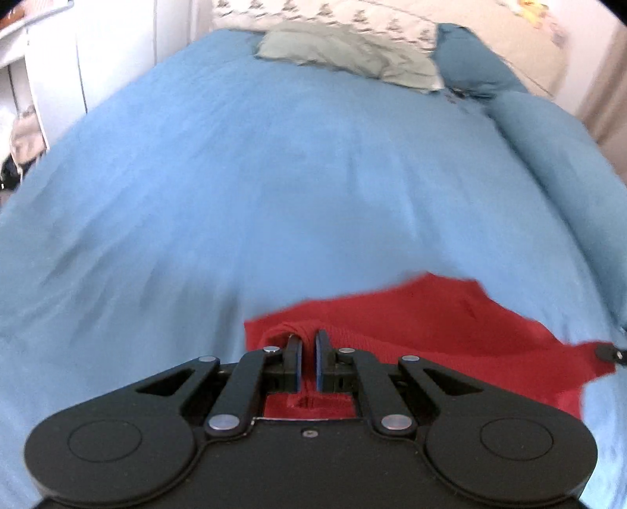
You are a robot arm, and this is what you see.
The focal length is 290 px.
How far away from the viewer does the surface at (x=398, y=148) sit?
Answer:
Estimated at 20.1 in.
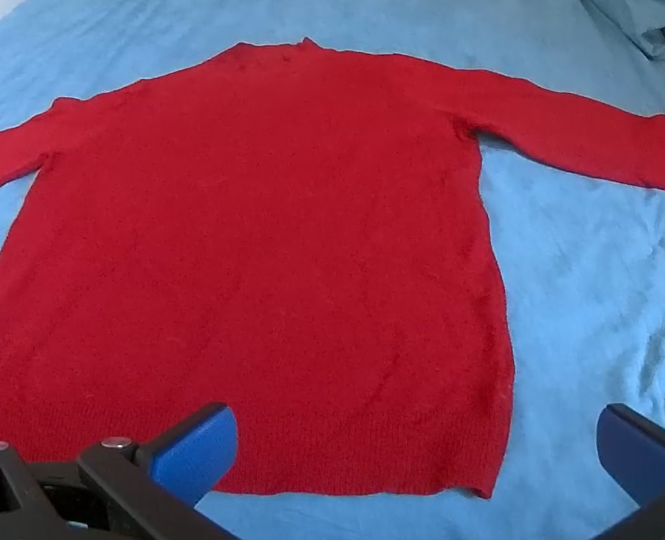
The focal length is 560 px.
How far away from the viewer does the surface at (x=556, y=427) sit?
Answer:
Estimated at 12.4 in.
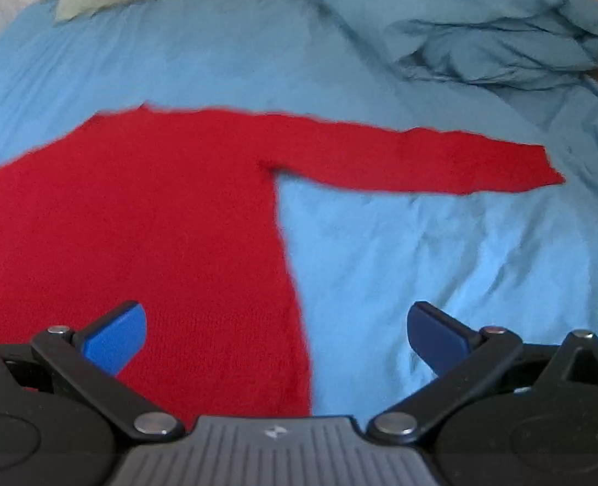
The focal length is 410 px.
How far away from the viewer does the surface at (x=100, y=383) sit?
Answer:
Estimated at 2.7 in.
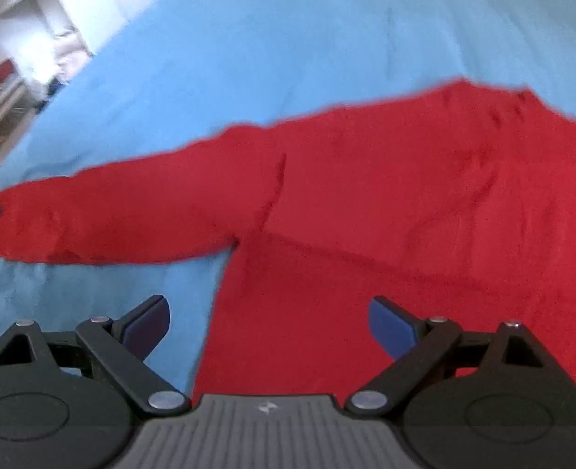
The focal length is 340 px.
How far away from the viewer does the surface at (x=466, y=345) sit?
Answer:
Estimated at 3.3 in.
